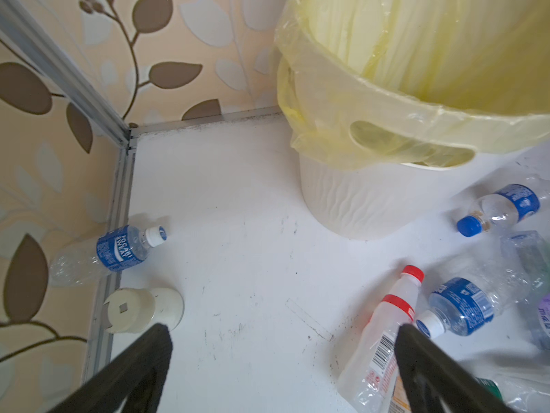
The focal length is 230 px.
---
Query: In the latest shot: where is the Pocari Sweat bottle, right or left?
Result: left
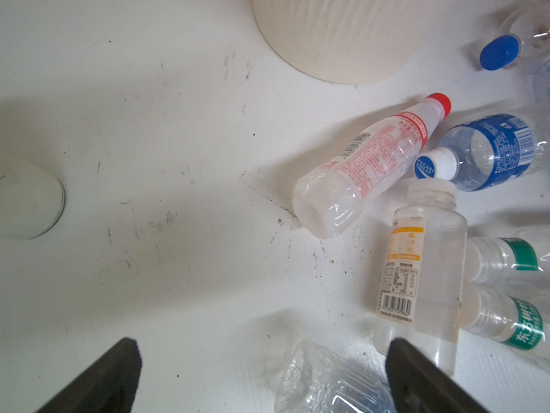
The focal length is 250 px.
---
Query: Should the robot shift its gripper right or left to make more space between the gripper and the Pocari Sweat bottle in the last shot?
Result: left
